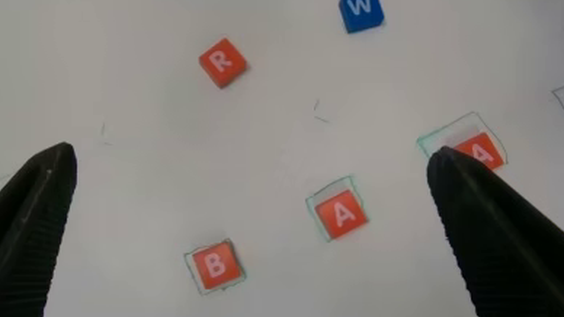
Query: Estimate the distance between the camera and the spot at pixel x=513, y=122.
1. 34.8 in 2. 16.8 in 3. 72.2 in
Result: 2
Query: How far does the spot at pixel x=413, y=229 lie from the point of view of this shot?
1. 28.2 in 2. 50.6 in 3. 15.7 in 4. 90.9 in
Result: 3
Query: At what distance from the camera does the spot at pixel x=28, y=2 appear?
1. 2.5 in 2. 8.7 in 3. 16.2 in 4. 4.6 in
Result: 3
